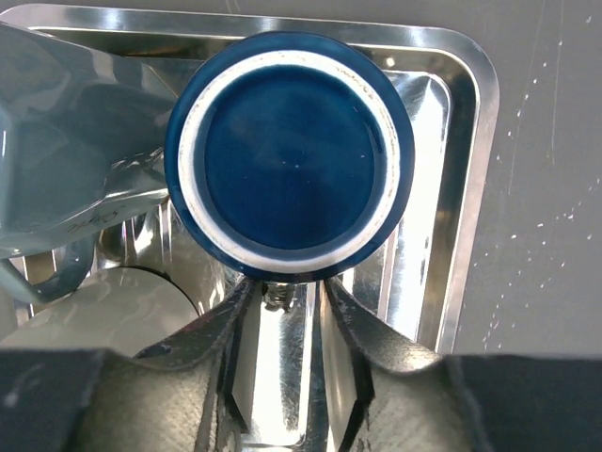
To place the dark blue mug at the steel tray at (470, 113), which direction across the image would it travel, left or right?
right
Is the width of the dark blue mug small enough for fingers that open to 100 millimeters? Return a boolean.
True
Would a robot that picked up the steel tray at (470, 113) and carried it to the dark blue mug need to move it farther from the camera or closer to the camera?
closer
